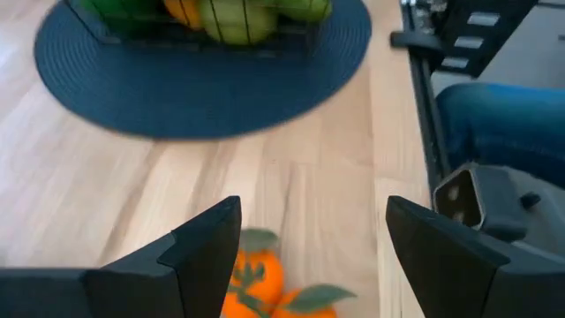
TCP approach offset of the basket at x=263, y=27 ... 20.6 centimetres
the basket lateral position vs fingertips ... Left: 3.1 centimetres
